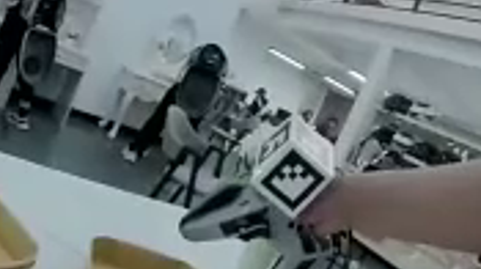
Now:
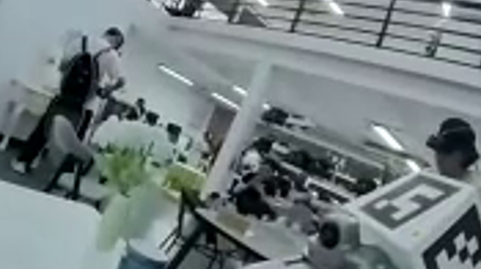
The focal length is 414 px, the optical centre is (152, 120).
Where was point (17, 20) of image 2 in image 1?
[125, 6]
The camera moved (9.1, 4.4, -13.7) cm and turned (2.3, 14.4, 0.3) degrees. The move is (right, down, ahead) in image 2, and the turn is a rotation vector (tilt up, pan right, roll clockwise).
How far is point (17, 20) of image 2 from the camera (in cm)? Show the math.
Same point in image 1: (125, 6)
Lens distortion: small
Corrected for the turn = (125, 6) rotated by (-2.3, -14.4, -0.3) degrees = (17, 19)
Shift in y = 19 - 20 = -1 px, too small to triangulate
Depth: about 432.5 cm
